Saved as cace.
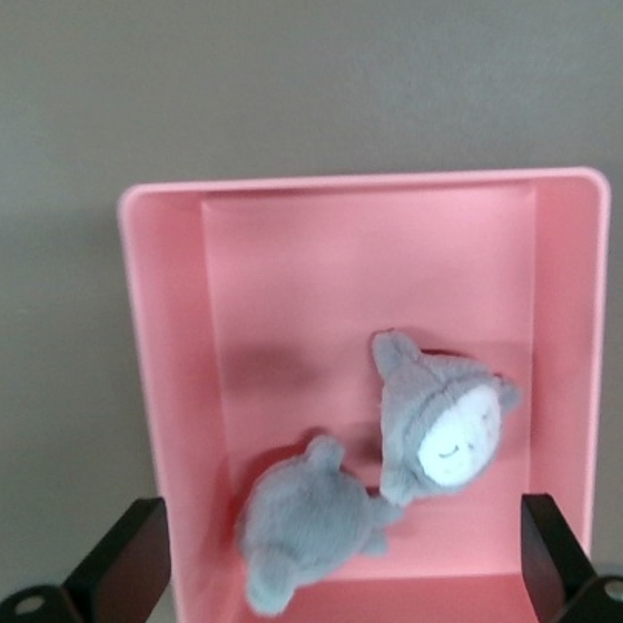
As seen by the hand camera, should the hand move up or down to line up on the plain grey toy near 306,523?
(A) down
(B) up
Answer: A
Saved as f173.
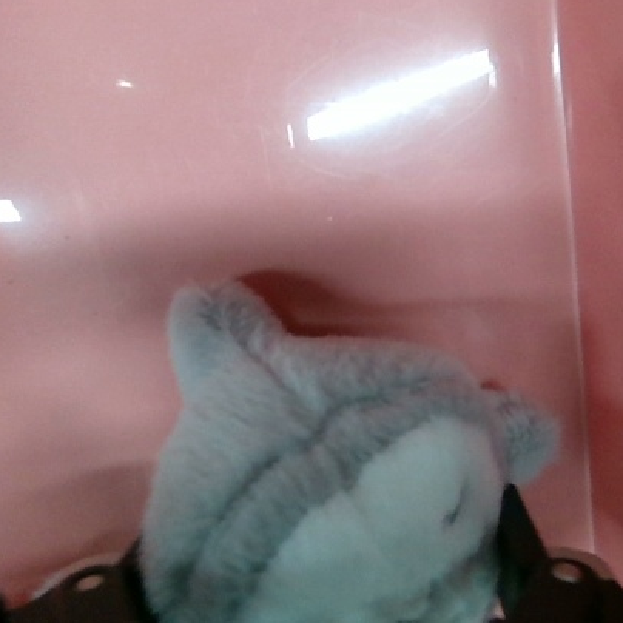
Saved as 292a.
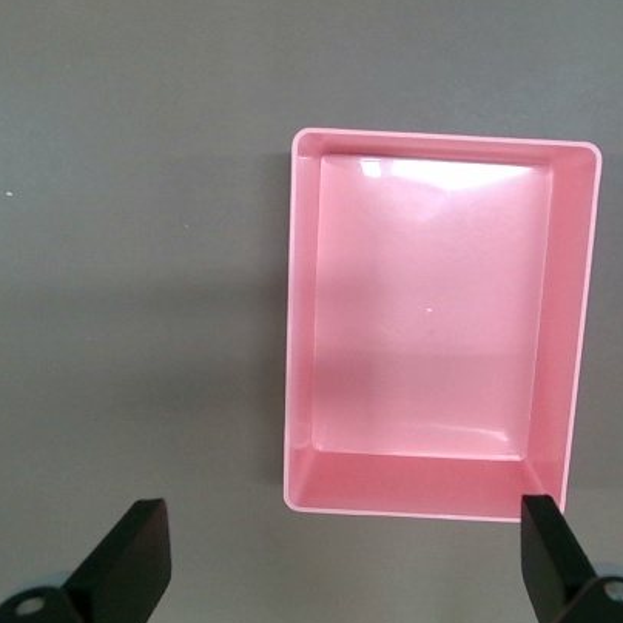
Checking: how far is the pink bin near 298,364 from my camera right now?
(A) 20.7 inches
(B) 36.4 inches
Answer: A
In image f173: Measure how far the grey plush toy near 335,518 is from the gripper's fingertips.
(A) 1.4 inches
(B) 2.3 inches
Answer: B
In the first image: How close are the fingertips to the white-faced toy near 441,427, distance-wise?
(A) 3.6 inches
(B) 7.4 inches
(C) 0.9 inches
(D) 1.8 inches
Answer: B
